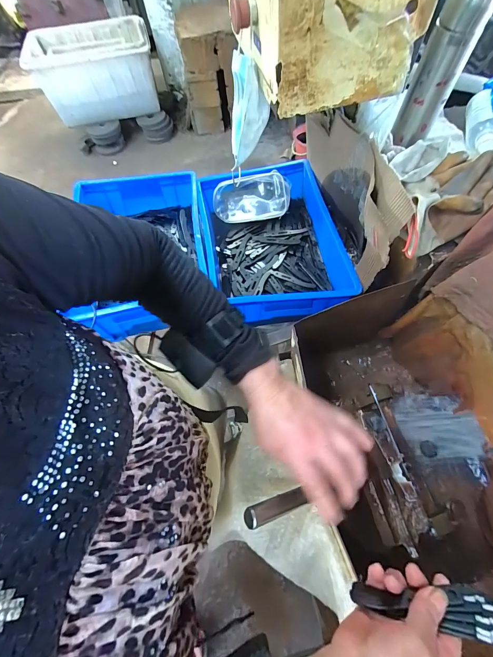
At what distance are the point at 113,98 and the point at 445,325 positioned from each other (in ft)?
6.687

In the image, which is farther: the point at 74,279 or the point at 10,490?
the point at 74,279

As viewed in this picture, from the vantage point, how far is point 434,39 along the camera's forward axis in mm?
388

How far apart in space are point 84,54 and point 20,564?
224.1cm

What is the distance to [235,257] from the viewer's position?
734 millimetres

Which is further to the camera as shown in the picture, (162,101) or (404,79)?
(162,101)

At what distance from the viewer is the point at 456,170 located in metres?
0.440

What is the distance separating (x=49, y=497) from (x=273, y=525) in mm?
435

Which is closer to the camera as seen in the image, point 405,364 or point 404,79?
point 404,79

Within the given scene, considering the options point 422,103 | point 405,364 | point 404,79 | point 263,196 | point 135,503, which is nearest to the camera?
point 135,503

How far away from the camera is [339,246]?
636 millimetres

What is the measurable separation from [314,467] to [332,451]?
0.025m

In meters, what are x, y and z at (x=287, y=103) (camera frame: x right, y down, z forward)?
(0.058, -0.311, 0.375)

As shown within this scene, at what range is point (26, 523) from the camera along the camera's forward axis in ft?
0.547

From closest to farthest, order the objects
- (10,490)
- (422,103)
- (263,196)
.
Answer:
(10,490), (422,103), (263,196)

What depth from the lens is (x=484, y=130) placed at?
0.488 meters

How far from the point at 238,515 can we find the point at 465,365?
436 millimetres

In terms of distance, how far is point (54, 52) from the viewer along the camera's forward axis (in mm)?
1562

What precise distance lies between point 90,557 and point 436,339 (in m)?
0.487

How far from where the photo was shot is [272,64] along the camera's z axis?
42.8 centimetres

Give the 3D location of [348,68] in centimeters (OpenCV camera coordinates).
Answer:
(13.7, -34.7, 35.5)

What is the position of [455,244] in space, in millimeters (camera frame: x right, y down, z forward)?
(327, -132, 430)

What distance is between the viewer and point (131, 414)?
0.214 m
